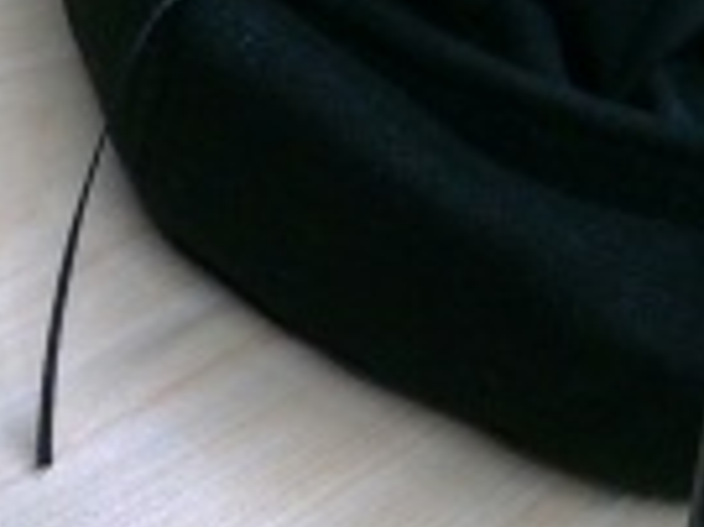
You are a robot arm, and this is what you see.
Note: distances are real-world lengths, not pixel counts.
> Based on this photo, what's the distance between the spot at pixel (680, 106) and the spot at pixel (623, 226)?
about 35 millimeters
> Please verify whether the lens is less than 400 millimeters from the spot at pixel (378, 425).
yes
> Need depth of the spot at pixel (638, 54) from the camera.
about 182 millimeters
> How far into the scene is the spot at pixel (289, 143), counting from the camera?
about 168 millimeters
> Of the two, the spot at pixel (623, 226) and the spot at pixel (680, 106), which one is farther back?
the spot at pixel (680, 106)
